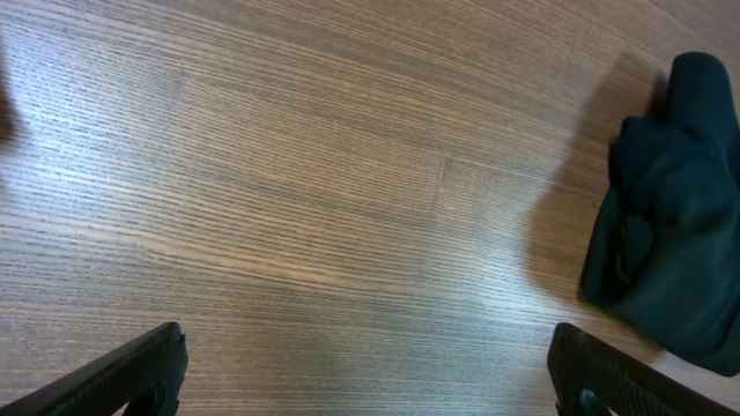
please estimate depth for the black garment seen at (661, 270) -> 9.8 inches
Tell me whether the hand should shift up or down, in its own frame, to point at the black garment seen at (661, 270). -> Down
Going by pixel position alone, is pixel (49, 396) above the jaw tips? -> No
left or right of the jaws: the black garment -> Right
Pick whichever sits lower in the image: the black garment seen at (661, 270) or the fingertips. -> The fingertips
